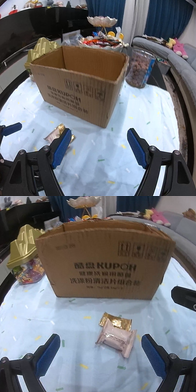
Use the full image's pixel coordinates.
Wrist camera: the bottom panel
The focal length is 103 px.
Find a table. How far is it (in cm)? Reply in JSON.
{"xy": [68, 359], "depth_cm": 15.7}
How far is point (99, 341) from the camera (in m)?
0.16
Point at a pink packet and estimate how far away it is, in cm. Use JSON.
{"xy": [117, 341], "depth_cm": 15.2}
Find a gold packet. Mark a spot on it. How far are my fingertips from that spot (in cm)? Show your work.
Where the fingertips would meet: at (100, 332), depth ≈ 13.1 cm
Gold packet: at (116, 322), depth ≈ 19.1 cm
Forward = object depth - fingertip depth = 19.1 - 13.1 = 6.0 cm
Right of the fingertips ≈ 3.0 cm
Down from the fingertips ≈ -0.5 cm
Distance = √(forward² + right² + down²) = √(6.0² + 3.0² + (-0.5)²) = 6.7 cm
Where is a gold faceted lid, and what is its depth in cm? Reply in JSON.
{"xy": [22, 247], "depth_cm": 19.7}
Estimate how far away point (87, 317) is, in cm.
20.5
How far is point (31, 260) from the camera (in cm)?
23.0
